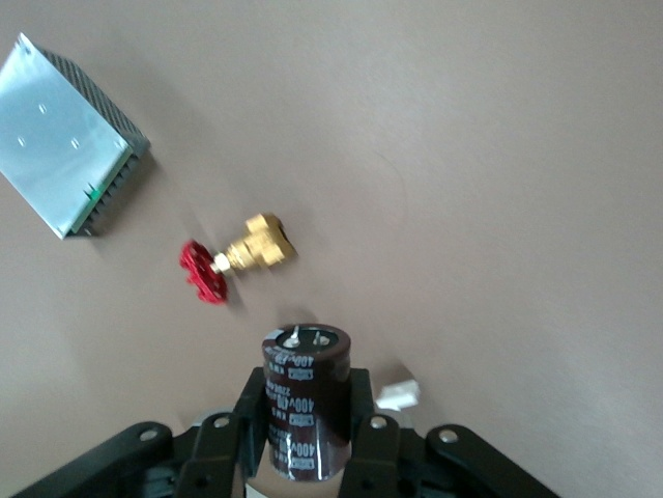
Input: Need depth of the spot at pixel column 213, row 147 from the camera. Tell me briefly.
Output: Close to 318 mm.
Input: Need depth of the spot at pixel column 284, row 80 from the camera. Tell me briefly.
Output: Close to 301 mm.
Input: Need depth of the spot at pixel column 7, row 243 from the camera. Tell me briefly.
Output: Close to 376 mm.
